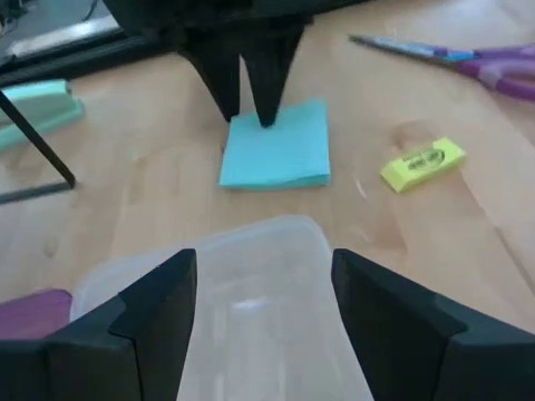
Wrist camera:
The side-to-side move that centers the gripper on the small yellow-green eraser at pixel (422,163) is 4.3 inches right.
Centering the tool tip on the container at pixel (271,352) calls for a sideways translation of 0.3 inches right.
Counting only the direction the gripper points, the container at pixel (271,352) is ahead of the jaw tips by 1.9 inches.
From where the picture was taken, the small yellow-green eraser at pixel (422,163) is about 8.9 inches away.
